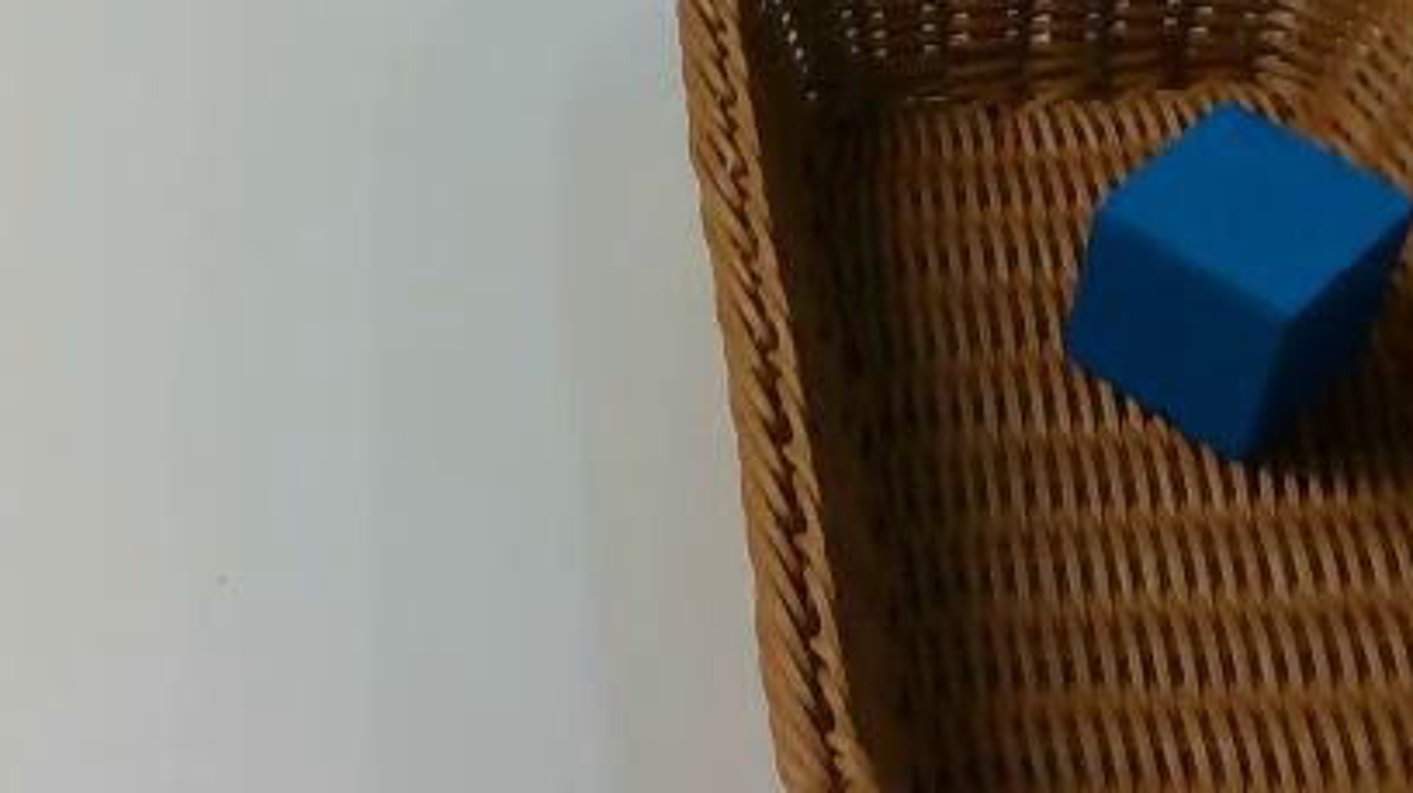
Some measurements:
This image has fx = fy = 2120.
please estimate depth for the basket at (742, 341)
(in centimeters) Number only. 44.9
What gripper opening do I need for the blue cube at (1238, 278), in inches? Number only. 2.7
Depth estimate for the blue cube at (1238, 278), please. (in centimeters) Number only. 45.5
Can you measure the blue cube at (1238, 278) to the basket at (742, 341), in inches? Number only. 4.2
